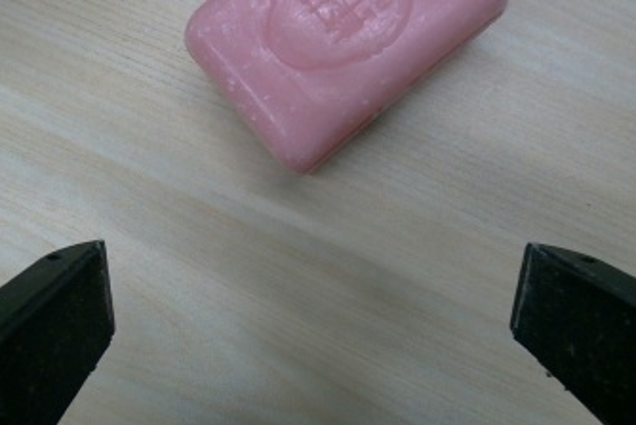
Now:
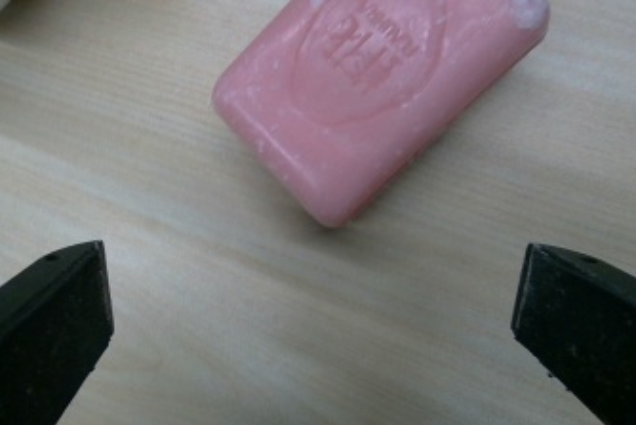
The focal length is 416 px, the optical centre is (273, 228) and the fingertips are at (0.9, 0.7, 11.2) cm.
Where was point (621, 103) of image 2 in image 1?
[562, 86]
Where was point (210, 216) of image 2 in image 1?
[171, 161]
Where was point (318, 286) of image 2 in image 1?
[275, 238]
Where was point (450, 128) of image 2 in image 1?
[411, 92]
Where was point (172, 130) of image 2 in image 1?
[138, 71]
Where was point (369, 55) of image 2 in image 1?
[345, 4]
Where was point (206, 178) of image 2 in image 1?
[170, 122]
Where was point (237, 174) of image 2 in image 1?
[202, 121]
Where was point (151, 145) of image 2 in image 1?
[114, 84]
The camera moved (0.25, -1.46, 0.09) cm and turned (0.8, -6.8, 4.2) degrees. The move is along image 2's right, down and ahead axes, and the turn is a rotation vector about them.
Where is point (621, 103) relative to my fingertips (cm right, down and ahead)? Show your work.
Match in image 1: (562, 86)
Lens distortion: small
Without the rotation = (562, 86) rotated by (-0.8, 6.8, -4.2) degrees = (628, 55)
Shift in y = 55 - 103 = -48 px
Pixels from centre = 55 - 228 = -173 px
Depth = (focal length * move down - pixels from centre * move ahead) / shift = (416 * (-1.46) - (-173) * 0.09) / (-48) = (-607.36 - (-15.57)) / (-48) = -591.79 / (-48) = 12.3 cm
Right of the camera = (x - centre x) * depth / focal length = (621 - 273) * 12.3 / 416 = 10.3 cm
Down from the camera = (y - centre y) * depth / focal length = (103 - 228) * 12.3 / 416 = -3.7 cm
Offset = (right, down, depth) - fingertips = (10.3, -3.7, 12.3) - (0.9, 0.7, 11.2) = (9.4, -4.4, 1.1) cm
Would closing now pinch that exact spot? no
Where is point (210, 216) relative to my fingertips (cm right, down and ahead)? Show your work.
Match in image 1: (171, 161)
Lens distortion: small
Without the rotation = (171, 161) rotated by (-0.8, 6.8, -4.2) degrees = (218, 174)
Shift in y = 174 - 216 = -42 px
Pixels from centre = 174 - 228 = -54 px
Depth = (focal length * move down - pixels from centre * move ahead) / shift = (416 * (-1.46) - (-54) * 0.09) / (-42) = (-607.36 - (-4.86)) / (-42) = -602.5 / (-42) = 14.3 cm
Right of the camera = (x - centre x) * depth / focal length = (210 - 273) * 14.3 / 416 = -2.2 cm
Down from the camera = (y - centre y) * depth / focal length = (216 - 228) * 14.3 / 416 = -0.4 cm
Offset = (right, down, depth) - fingertips = (-2.2, -0.4, 14.3) - (0.9, 0.7, 11.2) = (-3.1, -1.1, 3.1) cm
Would closing now pinch that exact spot? no
